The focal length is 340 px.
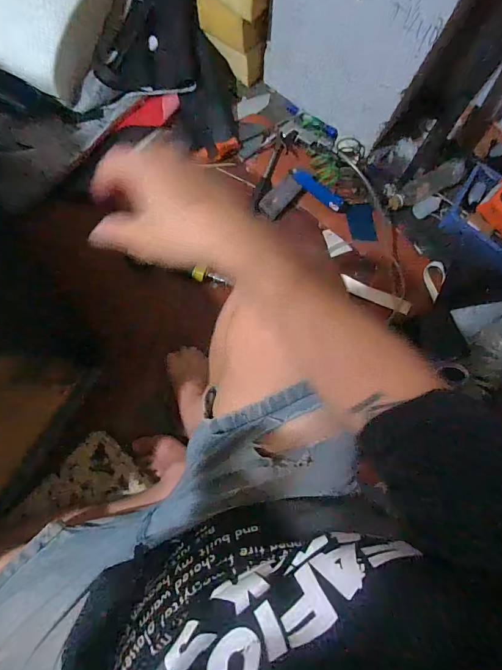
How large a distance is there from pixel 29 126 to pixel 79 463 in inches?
27.67

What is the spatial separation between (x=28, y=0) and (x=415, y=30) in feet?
2.331

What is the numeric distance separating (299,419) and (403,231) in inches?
23.64

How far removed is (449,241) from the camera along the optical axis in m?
0.740

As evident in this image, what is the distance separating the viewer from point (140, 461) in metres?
0.676

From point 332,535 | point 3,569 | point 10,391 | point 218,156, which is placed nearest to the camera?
point 332,535

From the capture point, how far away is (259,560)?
0.299 m

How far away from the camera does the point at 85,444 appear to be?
62.1cm

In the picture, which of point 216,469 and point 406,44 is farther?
point 406,44

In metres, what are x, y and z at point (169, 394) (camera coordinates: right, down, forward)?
(-0.164, 0.121, 0.700)

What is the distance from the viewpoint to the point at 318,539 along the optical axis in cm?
28.4

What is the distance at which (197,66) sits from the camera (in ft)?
2.471

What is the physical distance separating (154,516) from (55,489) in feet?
0.910

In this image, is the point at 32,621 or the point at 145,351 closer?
the point at 32,621

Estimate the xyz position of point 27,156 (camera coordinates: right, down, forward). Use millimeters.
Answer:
(-483, -386, 761)

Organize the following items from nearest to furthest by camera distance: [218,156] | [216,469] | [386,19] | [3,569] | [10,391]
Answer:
1. [216,469]
2. [3,569]
3. [386,19]
4. [10,391]
5. [218,156]

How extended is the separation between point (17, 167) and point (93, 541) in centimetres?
76.3

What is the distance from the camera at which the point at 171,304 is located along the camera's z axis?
28.10 inches

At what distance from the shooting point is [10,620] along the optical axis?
43.0 cm

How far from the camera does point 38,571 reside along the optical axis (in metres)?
0.446

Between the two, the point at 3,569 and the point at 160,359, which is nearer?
the point at 3,569

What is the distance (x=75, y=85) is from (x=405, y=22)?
64.7 cm

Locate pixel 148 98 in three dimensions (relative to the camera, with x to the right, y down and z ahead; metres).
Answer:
(-0.219, -0.505, 0.747)
